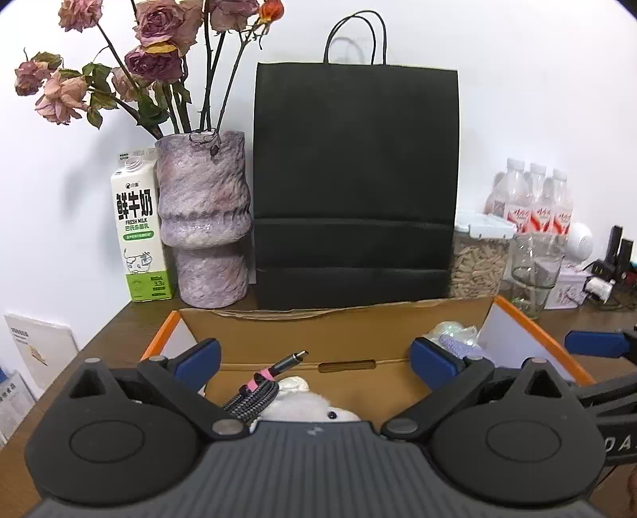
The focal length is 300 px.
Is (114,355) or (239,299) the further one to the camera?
(239,299)

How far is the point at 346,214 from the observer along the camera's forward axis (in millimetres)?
359

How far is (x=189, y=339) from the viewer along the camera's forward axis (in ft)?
0.836

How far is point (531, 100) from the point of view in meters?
0.376

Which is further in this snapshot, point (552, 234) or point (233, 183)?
point (552, 234)

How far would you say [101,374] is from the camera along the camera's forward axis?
0.071m

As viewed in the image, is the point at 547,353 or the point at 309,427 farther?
the point at 547,353

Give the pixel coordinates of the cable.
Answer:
[259, 389]

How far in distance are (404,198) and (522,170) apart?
25.2 centimetres

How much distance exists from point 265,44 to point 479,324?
1.625 feet

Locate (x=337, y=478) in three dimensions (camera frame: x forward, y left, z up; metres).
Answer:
(0.044, -0.004, -0.038)

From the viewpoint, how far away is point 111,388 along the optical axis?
6.6cm

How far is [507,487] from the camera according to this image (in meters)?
0.034

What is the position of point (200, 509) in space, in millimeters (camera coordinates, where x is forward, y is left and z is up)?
(34, 19, -39)

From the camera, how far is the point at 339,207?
0.357 m

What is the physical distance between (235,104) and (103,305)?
51.5 centimetres

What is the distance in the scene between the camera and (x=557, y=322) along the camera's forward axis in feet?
1.113

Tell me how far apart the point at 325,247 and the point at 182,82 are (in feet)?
0.878
